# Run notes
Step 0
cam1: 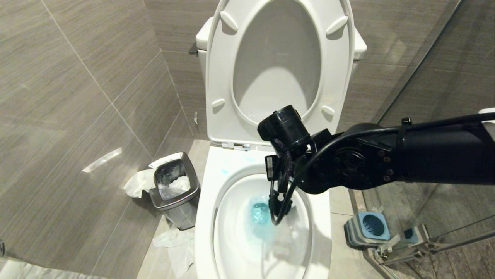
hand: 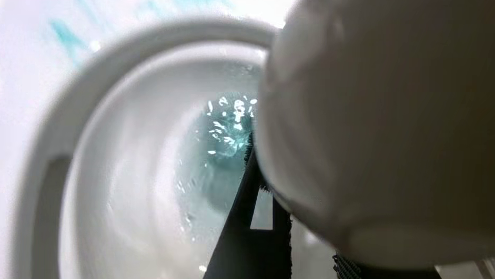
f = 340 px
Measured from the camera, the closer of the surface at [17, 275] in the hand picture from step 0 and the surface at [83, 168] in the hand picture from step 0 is the surface at [17, 275] in the hand picture from step 0.
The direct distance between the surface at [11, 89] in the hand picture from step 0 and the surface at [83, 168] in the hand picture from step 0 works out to 97 millimetres.
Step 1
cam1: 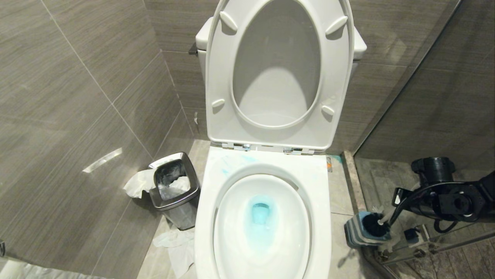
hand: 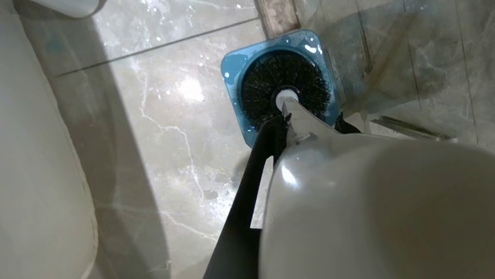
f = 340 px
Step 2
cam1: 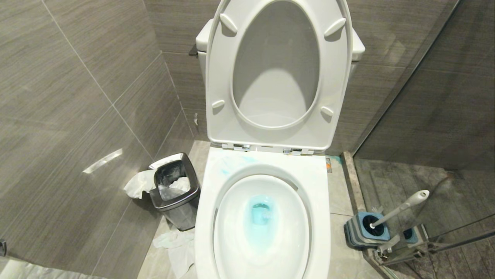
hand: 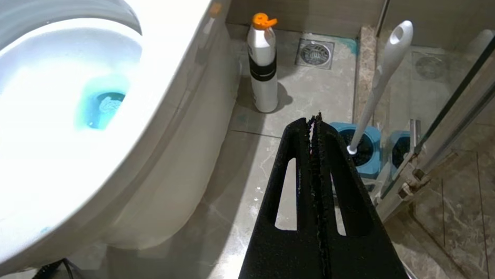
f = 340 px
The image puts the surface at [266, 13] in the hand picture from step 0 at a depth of 244 millimetres.
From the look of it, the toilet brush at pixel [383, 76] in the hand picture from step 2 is 418 millimetres from the camera.
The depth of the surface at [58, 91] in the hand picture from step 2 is 604 millimetres.
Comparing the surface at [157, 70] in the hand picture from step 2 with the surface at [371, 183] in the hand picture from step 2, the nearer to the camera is the surface at [157, 70] in the hand picture from step 2.
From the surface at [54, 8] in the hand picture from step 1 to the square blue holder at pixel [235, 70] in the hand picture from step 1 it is 245 millimetres.
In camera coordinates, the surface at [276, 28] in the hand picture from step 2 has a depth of 1004 millimetres.
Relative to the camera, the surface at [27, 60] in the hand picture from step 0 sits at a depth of 252 millimetres.
